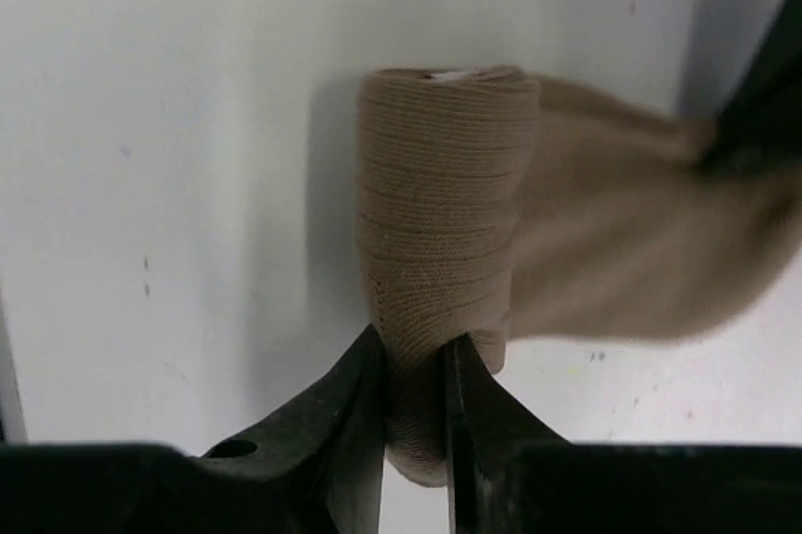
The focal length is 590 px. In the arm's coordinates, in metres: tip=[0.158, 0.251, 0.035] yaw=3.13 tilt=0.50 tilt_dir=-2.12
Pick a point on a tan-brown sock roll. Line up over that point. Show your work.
Tan-brown sock roll: pixel (532, 206)
Spot straight below the gripper: (416, 336)
Error right in the image ~ 0.039 m
Error up in the image ~ 0.024 m
Image right, in the arm's axes = (cos(yaw), sin(yaw)) = (cos(3.13), sin(3.13)) = (-1.000, 0.012)
Image up, in the arm's axes = (-sin(yaw), cos(yaw)) = (-0.012, -1.000)
Move = error right * image right + error up * image up = 0.039 * (-1.000, 0.012) + 0.024 * (-0.012, -1.000) = (-0.039, -0.024) m
Goal = tip + move = (0.158, 0.251) + (-0.039, -0.024) = (0.119, 0.227) m
Length of the move = sqrt((-0.039)**2 + (-0.024)**2) = 0.046 m
Lined up already (within 0.02 m)? 0.046 >= 0.02, so no
